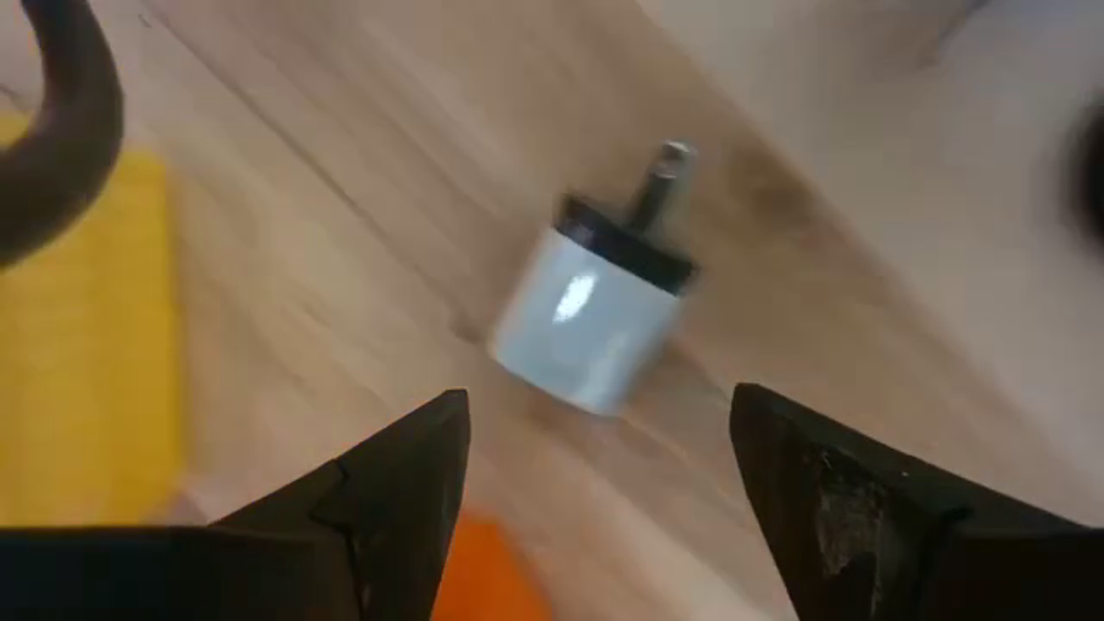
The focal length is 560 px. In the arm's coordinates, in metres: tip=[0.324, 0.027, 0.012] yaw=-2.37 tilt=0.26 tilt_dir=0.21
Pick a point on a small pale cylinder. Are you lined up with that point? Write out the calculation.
Small pale cylinder: at (587, 319)
Where the gripper would land: (607, 412)
Error right in the image ≈ -0.003 m
Error up in the image ≈ 0.020 m
Image right, in the arm's axes = (cos(yaw), sin(yaw)) = (cos(-2.37), sin(-2.37)) = (-0.717, -0.697)
Image up, in the arm's axes = (-sin(yaw), cos(yaw)) = (0.697, -0.717)
Move = error right × image right + error up × image up = -0.003 × (-0.717, -0.697) + 0.020 × (0.697, -0.717) = (0.016, -0.012) m
New position = tip + move = (0.324, 0.027) + (0.016, -0.012) = (0.340, 0.015) m
Length of the move = √(0.016² + (-0.012)²) = 0.02000 m
Lined up (within 0.02 m)? 0.02000 ≥ 0.02, so no
